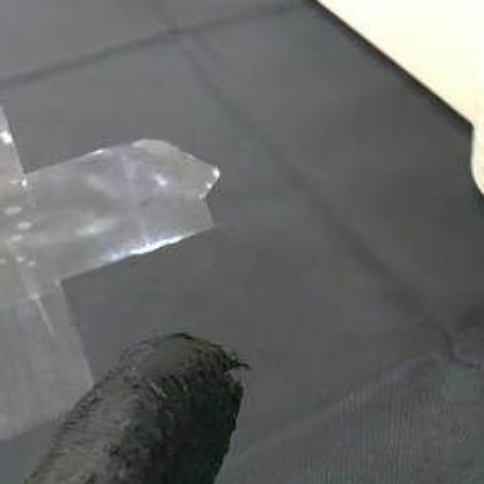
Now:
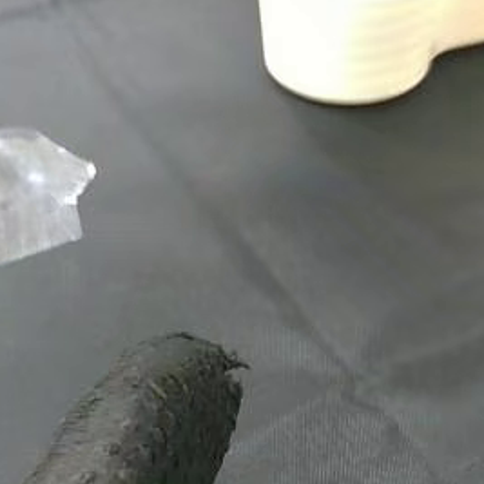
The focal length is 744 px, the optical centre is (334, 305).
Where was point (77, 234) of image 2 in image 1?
[208, 225]
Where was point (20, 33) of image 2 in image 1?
[145, 60]
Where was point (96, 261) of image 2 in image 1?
[226, 247]
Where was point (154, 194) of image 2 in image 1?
[271, 192]
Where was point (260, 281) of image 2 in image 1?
[366, 262]
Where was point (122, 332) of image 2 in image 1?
[251, 304]
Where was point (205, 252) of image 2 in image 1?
[318, 239]
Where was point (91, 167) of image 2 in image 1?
[217, 170]
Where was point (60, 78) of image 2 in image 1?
[183, 97]
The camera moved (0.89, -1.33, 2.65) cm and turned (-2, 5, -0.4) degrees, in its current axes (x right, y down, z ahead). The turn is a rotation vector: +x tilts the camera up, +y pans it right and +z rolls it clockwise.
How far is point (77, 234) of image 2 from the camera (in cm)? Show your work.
In image 1: (208, 225)
Lens distortion: small
With the camera's turn undone = (208, 225) rotated by (2, -5, 0.4) degrees = (140, 196)
Parallax in x = 140 − 77 = 63 px
Pixels from centre = 140 − 334 = -194 px
Depth = (focal length × move right − pixels from centre × move ahead) / parallax = (744 × 0.89 − (-194) × 2.65) / 63 = (662.16 − (-514.1)) / 63 = 1176.26 / 63 = 18.7 cm
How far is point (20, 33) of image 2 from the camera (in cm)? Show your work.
In image 1: (145, 60)
Lens distortion: small
With the camera's turn undone = (145, 60) rotated by (2, -5, 0.4) degrees = (73, 22)
Parallax in x = 73 − 20 = 53 px
Pixels from centre = 73 − 334 = -261 px
Depth = (focal length × move right − pixels from centre × move ahead) / parallax = (744 × 0.89 − (-261) × 2.65) / 53 = (662.16 − (-691.65)) / 53 = 1353.81 / 53 = 25.5 cm
